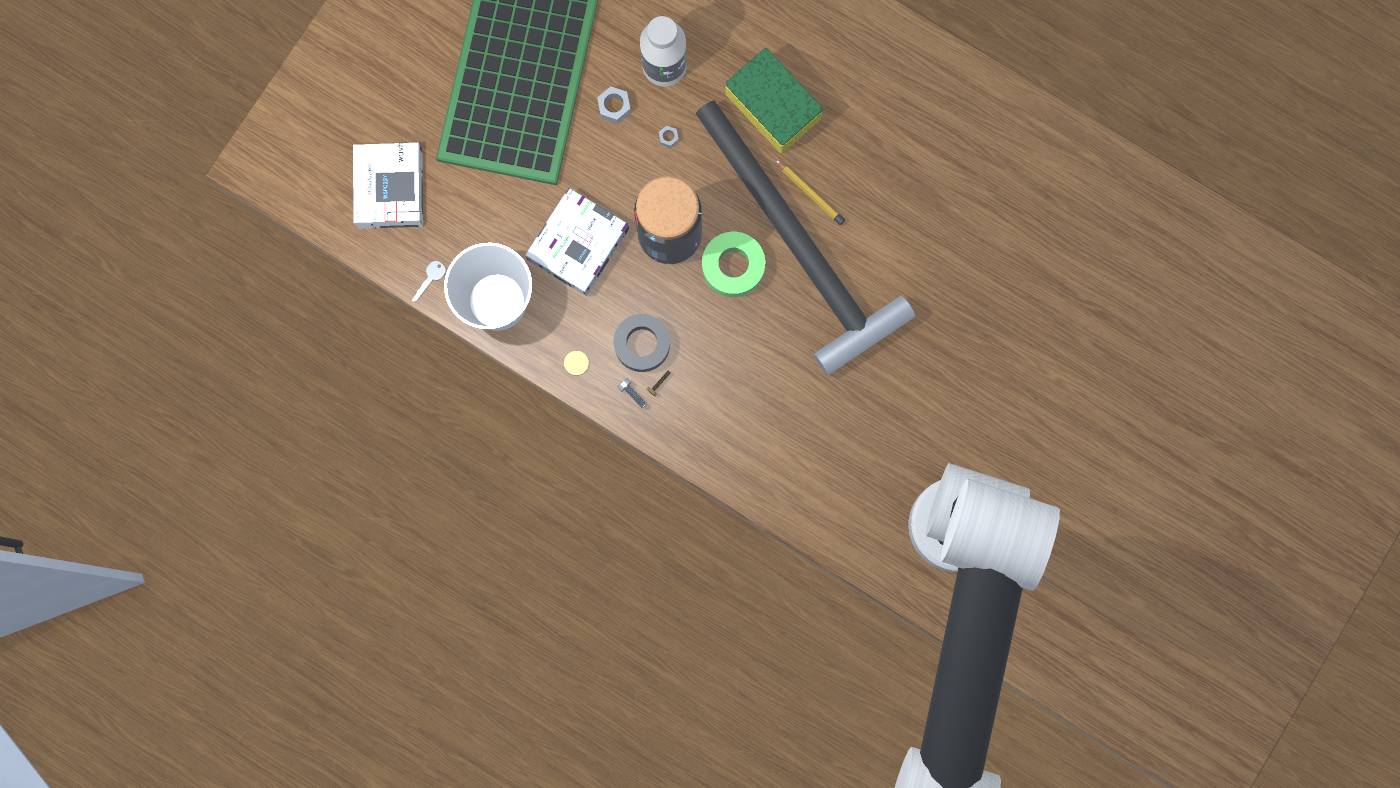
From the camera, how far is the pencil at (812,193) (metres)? 2.03 m
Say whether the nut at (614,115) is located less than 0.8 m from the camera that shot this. No
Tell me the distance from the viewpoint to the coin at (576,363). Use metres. 2.02 m
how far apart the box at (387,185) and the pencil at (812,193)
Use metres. 0.44 m
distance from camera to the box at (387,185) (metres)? 2.02 m
